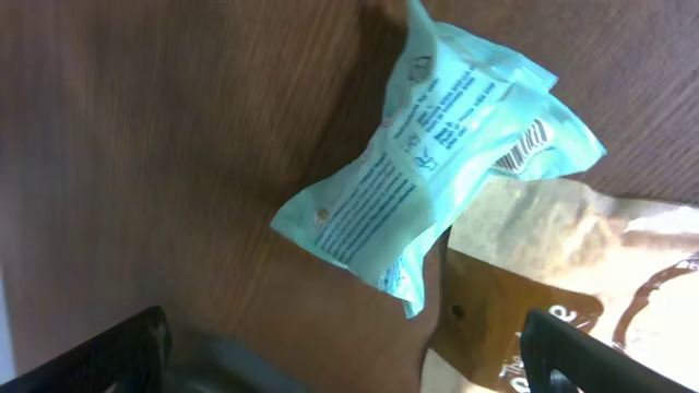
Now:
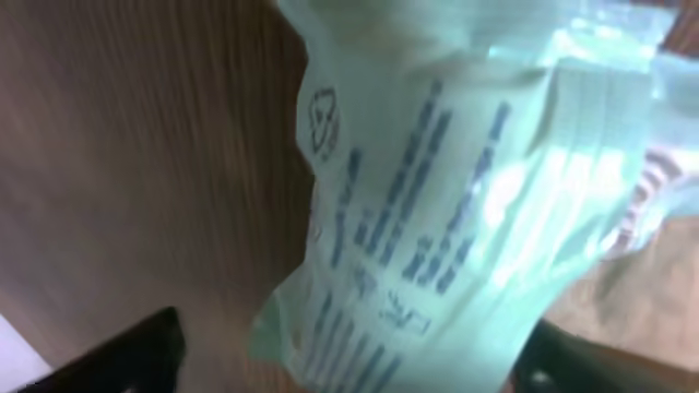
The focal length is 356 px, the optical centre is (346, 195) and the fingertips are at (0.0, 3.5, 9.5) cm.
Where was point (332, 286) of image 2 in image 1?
[388, 149]
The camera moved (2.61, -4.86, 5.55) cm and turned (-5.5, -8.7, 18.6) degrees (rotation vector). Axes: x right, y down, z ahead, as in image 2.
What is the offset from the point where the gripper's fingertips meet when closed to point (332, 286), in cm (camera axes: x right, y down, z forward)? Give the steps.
Match in image 1: (388, 149)
Lens distortion: small
Corrected for the turn = (388, 149) rotated by (5.5, 8.7, -18.6) degrees = (421, 92)
Shift in y = 92 − 286 = -194 px
Pixels from centre = 92 − 195 = -103 px
Depth = (focal length × move down − pixels from centre × move ahead) / shift = (356 × (-4.86) − (-103) × 5.55) / (-194) = (-1730.16 − (-571.65)) / (-194) = -1158.51 / (-194) = 6.0 cm
Right of the camera = (x − centre x) × depth / focal length = (332 − 346) × 6.0 / 356 = -0.2 cm
Down from the camera = (y − centre y) × depth / focal length = (286 − 195) × 6.0 / 356 = 1.5 cm
Offset = (right, down, depth) − fingertips = (-0.2, 1.5, 6.0) − (0.0, 3.5, 9.5) = (-0.2, -2.0, -3.5) cm
Between the fingers? no
